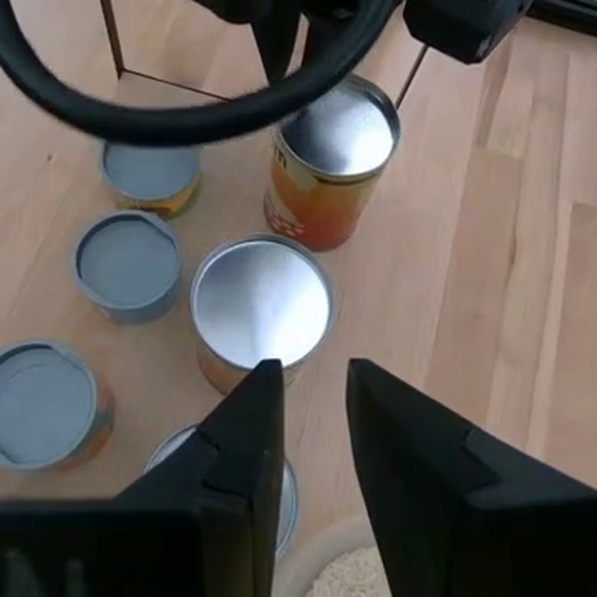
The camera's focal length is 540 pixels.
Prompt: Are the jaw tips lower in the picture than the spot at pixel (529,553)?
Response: No.

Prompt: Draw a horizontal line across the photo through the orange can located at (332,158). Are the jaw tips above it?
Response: No.

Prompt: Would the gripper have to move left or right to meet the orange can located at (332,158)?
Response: For alignment with the orange can located at (332,158), the direction of travel is right.

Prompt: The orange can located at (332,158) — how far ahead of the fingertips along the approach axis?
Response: Projected onto the approach axis, the distance from the fingertips to the orange can located at (332,158) comes to 0.195 metres.

